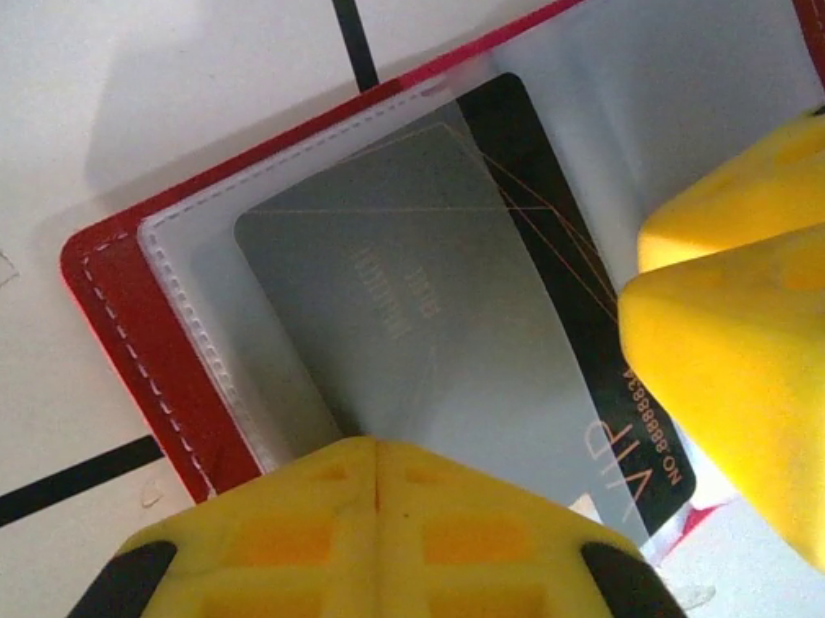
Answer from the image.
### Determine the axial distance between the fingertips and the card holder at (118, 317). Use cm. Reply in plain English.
The forward distance from the fingertips along the tool axis to the card holder at (118, 317) is 0.5 centimeters.

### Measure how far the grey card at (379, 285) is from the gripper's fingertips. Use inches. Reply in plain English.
Measured from the fingertips, the grey card at (379, 285) is 1.1 inches away.

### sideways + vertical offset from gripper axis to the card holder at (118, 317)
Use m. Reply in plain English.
Aligning the claw with the card holder at (118, 317) in the gripper's frame takes 0.034 meters to the left and 0.023 meters up.

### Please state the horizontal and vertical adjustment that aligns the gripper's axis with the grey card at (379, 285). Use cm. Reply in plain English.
The sideways and vertical offset from the gripper's axis to the grey card at (379, 285) is 0.2 centimeters to the right and 2.3 centimeters up.

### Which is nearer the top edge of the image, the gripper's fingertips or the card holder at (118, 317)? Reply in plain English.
The card holder at (118, 317) is closer to the top edge than the gripper's fingertips.

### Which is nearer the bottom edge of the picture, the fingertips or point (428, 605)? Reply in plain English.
Point (428, 605) is closer to the bottom edge than the fingertips.

